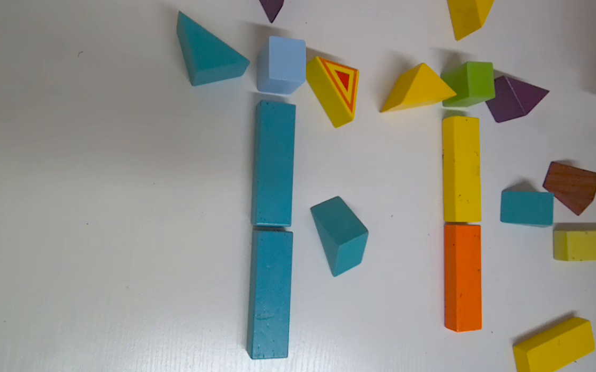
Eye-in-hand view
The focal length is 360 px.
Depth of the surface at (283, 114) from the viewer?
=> About 27.6 cm.
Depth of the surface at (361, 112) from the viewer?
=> About 32.1 cm.
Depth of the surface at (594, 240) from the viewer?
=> About 40.5 cm.
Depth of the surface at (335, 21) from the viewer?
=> About 31.6 cm.
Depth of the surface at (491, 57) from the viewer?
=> About 38.2 cm.
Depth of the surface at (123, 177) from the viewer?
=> About 24.0 cm.
